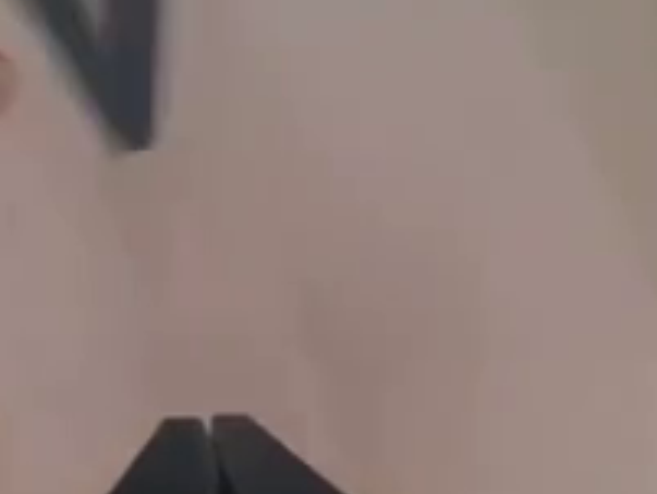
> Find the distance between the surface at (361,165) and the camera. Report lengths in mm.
334 millimetres
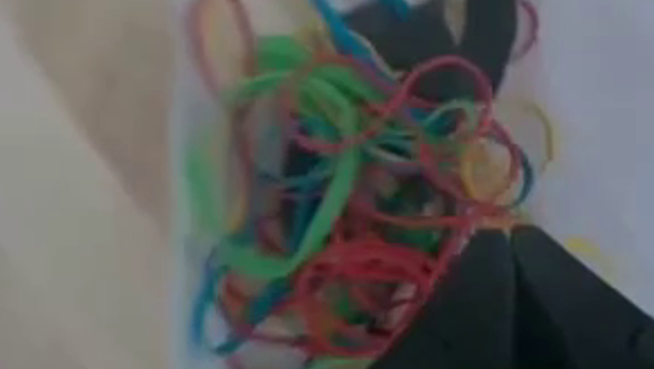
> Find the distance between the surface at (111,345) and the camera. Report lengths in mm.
260 millimetres
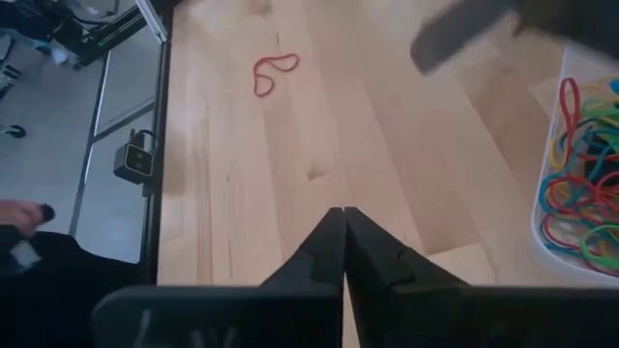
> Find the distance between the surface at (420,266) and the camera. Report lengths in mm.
64 millimetres
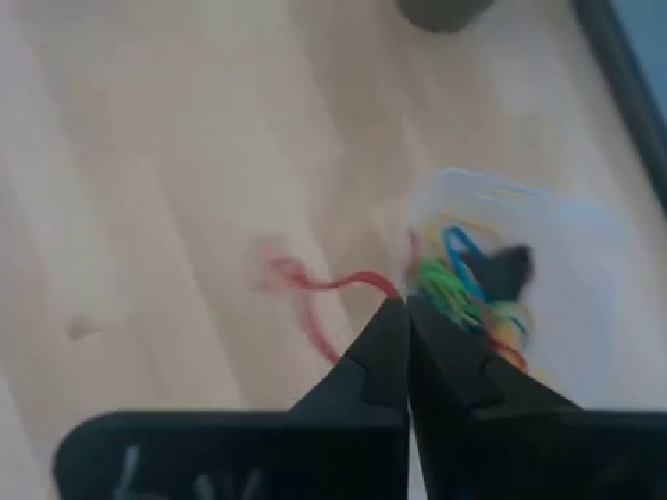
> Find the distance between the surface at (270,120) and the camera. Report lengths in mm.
348 millimetres
